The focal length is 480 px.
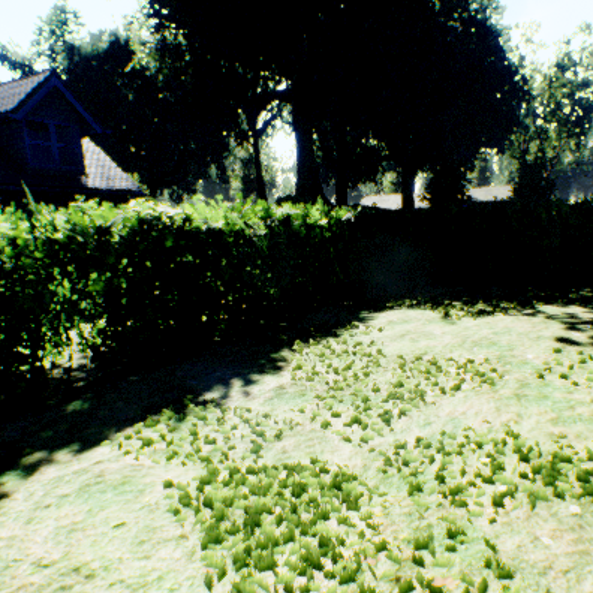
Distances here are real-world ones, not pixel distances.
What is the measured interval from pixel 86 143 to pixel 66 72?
4708 centimetres

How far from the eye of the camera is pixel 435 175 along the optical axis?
24086 mm

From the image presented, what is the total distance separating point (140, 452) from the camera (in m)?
4.31

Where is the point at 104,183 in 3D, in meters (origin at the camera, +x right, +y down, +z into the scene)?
(-6.84, -3.96, 18.20)

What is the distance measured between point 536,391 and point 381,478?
2.49 meters

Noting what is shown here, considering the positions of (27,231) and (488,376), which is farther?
(27,231)

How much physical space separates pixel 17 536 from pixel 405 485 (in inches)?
109

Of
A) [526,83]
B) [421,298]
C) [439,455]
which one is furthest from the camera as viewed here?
[526,83]

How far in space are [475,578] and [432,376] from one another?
3625mm

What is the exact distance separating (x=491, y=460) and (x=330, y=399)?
7.73 ft

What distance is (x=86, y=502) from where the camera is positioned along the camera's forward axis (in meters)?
3.54

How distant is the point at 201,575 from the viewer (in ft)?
8.83

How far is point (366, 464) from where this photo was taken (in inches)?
165

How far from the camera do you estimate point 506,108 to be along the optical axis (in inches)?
1985

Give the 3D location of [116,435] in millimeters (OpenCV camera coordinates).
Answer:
(-1766, 1392, 4789)

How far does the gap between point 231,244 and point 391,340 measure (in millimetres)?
3368

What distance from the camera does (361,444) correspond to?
4611 millimetres

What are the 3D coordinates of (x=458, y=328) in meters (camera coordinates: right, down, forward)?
(2.93, 0.61, 8.38)

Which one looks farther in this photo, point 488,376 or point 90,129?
point 90,129

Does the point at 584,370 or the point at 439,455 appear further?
the point at 584,370

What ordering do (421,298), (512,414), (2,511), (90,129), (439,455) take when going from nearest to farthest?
(2,511), (439,455), (512,414), (421,298), (90,129)

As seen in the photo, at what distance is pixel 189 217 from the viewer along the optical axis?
8087mm

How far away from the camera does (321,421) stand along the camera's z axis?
521 centimetres
